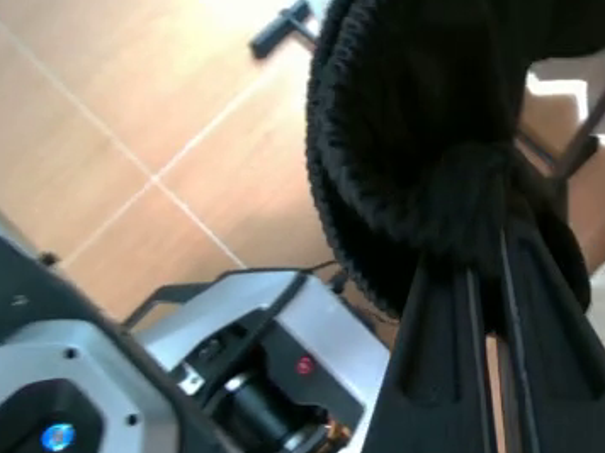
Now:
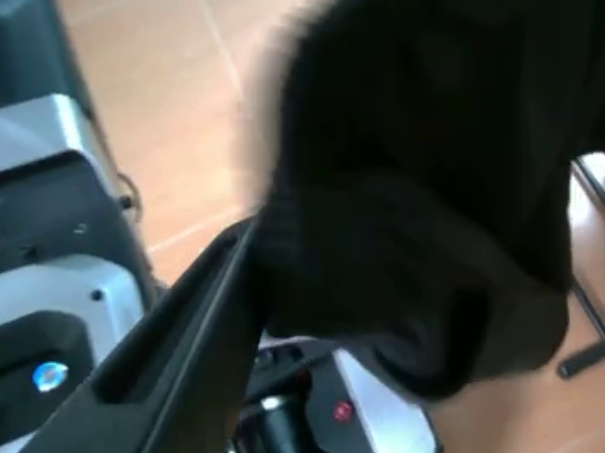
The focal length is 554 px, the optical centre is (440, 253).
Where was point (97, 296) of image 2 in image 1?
[70, 353]
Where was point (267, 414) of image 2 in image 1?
[234, 394]
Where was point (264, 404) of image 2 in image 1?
[228, 387]
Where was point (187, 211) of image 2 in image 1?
[64, 234]
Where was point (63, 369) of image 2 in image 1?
[68, 426]
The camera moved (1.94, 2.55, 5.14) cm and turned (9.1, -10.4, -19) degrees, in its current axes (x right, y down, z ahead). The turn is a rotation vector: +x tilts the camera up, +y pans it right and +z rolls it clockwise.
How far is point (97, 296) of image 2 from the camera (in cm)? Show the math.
Same point in image 1: (70, 353)
Lens distortion: small
Corrected for the turn = (70, 353) rotated by (-9.1, 10.4, 19) degrees = (169, 328)
Parallax in x = 169 - 97 = 72 px
Pixels from centre = 169 - 440 = -271 px
Depth = (focal length * move right - pixels from centre * move ahead) / parallax = (554 * 1.94 - (-271) * 5.14) / 72 = (1074.76 - (-1392.94)) / 72 = 2467.7 / 72 = 34.3 cm
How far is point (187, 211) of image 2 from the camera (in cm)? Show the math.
Same point in image 1: (64, 234)
Lens distortion: too large to triangulate
Estimated depth: about 139.4 cm
